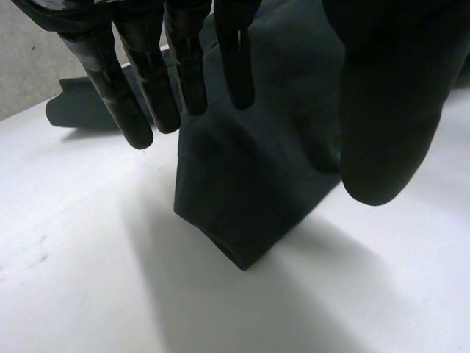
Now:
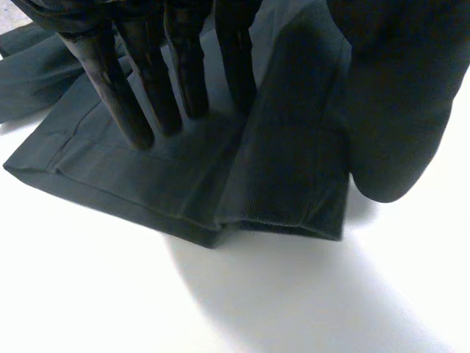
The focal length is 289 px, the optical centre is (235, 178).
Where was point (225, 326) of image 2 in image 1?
out of view
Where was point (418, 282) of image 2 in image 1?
out of view
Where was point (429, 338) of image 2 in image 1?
out of view
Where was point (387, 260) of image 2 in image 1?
out of view
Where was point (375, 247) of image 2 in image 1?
out of view
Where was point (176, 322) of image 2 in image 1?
out of view
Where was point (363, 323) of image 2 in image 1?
out of view
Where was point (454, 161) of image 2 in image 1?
out of view
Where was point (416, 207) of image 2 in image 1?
out of view
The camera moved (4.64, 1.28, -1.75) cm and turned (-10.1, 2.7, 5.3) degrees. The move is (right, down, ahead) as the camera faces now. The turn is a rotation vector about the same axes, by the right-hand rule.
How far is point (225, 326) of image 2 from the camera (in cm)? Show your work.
Match in image 1: out of view, so can't triangulate
Depth ≈ 15.1 cm
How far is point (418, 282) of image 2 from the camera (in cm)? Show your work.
Match in image 1: out of view, so can't triangulate
Depth ≈ 14.7 cm
